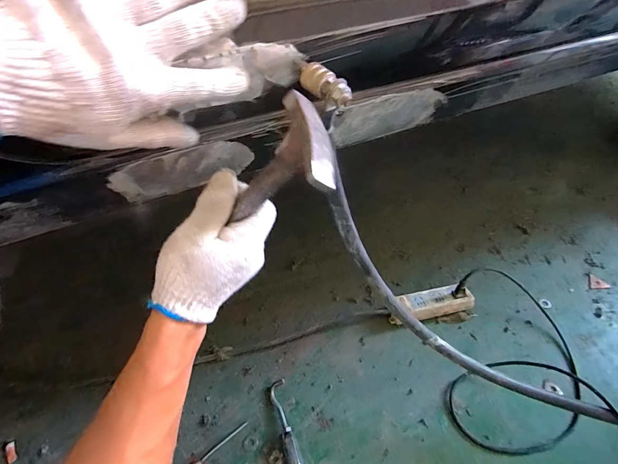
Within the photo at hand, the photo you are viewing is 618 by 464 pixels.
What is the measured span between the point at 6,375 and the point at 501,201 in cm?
124.5

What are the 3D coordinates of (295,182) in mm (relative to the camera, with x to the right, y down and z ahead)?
(-36, -127, 844)

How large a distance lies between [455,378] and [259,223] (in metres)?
0.531

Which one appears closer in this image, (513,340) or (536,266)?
(513,340)

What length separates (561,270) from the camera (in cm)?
76.8

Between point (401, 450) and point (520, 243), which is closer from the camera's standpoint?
point (401, 450)

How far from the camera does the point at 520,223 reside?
2.875 feet

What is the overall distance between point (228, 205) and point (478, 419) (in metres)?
0.575

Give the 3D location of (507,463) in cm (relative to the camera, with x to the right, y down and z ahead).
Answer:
(31.0, 36.2, 51.7)

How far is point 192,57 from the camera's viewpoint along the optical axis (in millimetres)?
261

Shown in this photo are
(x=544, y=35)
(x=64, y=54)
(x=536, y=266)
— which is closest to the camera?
(x=64, y=54)

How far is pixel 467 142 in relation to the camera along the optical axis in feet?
3.696

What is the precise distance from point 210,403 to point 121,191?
456 mm

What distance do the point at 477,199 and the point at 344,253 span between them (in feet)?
1.441

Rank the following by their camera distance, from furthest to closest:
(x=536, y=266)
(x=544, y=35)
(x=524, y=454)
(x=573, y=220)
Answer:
1. (x=573, y=220)
2. (x=536, y=266)
3. (x=524, y=454)
4. (x=544, y=35)

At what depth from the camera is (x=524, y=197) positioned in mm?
950

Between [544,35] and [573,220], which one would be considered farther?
[573,220]

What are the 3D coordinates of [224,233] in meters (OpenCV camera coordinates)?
(-0.072, 0.002, 0.281)

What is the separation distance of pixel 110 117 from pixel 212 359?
0.551m

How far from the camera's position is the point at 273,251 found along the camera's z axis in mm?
839

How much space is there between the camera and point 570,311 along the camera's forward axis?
0.699 m

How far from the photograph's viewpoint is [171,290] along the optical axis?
0.886 ft

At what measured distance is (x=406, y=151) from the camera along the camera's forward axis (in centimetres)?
109.7
